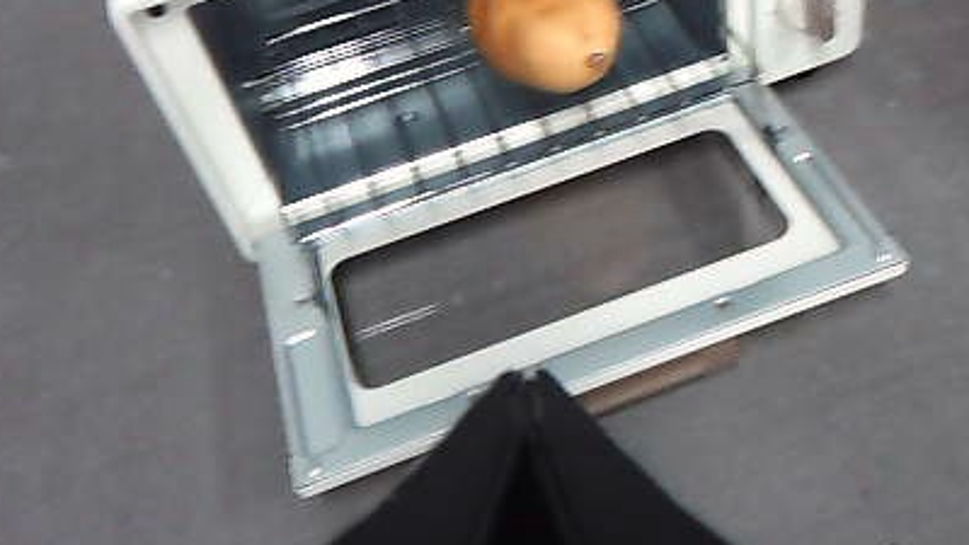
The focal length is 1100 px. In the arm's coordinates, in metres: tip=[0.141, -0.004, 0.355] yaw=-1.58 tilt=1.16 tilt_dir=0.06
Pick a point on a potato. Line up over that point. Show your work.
Potato: at (546, 23)
Where the gripper would land: below the image
Error right in the image ≈ -0.022 m
Error up in the image ≈ 0.371 m
Image right, in the arm's axes = (cos(yaw), sin(yaw)) = (cos(-1.58), sin(-1.58)) = (-0.009, -1.000)
Image up, in the arm's axes = (-sin(yaw), cos(yaw)) = (1.000, -0.009)
Move = error right * image right + error up * image up = -0.022 * (-0.009, -1.000) + 0.371 * (1.000, -0.009) = (0.371, 0.019) m
New position = tip + move = (0.141, -0.004) + (0.371, 0.019) = (0.512, 0.015) m
Length of the move = sqrt(0.371^2 + 0.019^2) = 0.371 m
Already lined up (within 0.02 m)? 0.371 >= 0.02, so no
